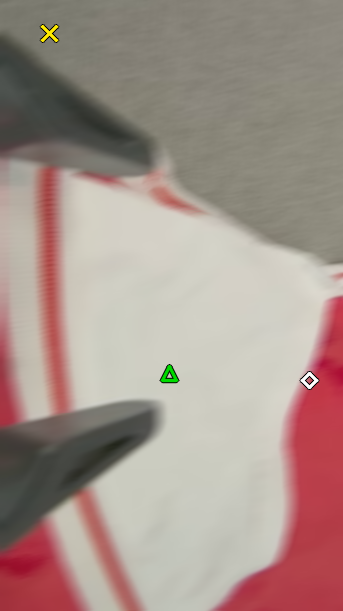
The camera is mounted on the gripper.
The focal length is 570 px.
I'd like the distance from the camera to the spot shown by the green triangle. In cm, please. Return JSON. {"answer_cm": 18.0}
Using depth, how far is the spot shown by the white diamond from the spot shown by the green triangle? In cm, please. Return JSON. {"answer_cm": 7.9}
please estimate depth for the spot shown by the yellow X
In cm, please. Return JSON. {"answer_cm": 15.1}
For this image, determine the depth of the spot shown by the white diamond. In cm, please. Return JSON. {"answer_cm": 23.3}
